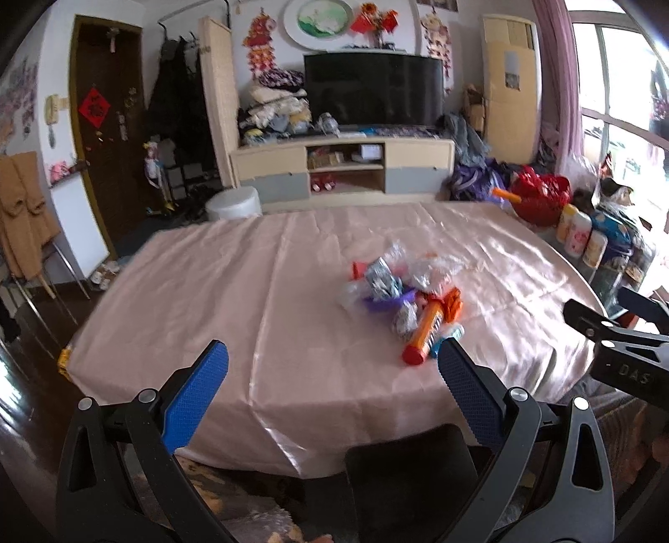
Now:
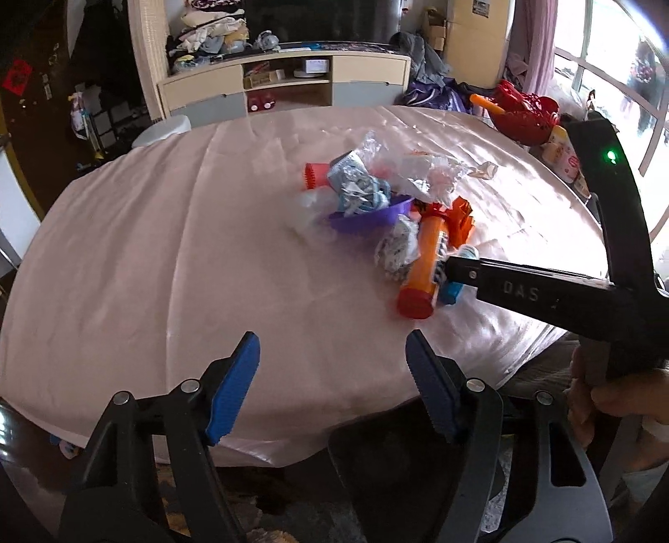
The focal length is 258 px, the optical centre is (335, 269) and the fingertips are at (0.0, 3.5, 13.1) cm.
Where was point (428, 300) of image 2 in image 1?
[421, 355]
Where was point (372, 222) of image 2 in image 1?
[390, 305]
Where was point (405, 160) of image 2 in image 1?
[416, 264]
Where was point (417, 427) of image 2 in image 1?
[420, 457]
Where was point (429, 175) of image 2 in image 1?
[429, 273]
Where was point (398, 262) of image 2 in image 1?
[403, 329]
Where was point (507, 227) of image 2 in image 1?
[495, 306]
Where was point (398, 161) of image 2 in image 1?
[409, 264]
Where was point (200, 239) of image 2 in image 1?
[279, 303]
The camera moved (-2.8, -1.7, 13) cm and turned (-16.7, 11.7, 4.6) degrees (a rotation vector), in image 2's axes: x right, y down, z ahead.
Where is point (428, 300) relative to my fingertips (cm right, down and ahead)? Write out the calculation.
Match in image 1: (421, 355)
Lens distortion: too large to triangulate
Depth ≈ 16.3 cm
Right of the camera ≈ 6.2 cm
Down from the camera ≈ 2.1 cm
From the fingertips = (right, down, depth) − fingertips = (6.2, 2.1, 16.3) − (0.0, 3.5, 13.1) = (6.2, -1.4, 3.2) cm
Would the fingertips close on that exact spot? no
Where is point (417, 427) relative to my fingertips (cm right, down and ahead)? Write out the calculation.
Match in image 1: (420, 457)
Lens distortion: too large to triangulate
Depth ≈ 25.5 cm
Right of the camera ≈ 9.8 cm
Down from the camera ≈ 19.0 cm
From the fingertips = (right, down, depth) − fingertips = (9.8, 19.0, 25.5) − (0.0, 3.5, 13.1) = (9.8, 15.5, 12.4) cm
Would the fingertips close on that exact spot? no
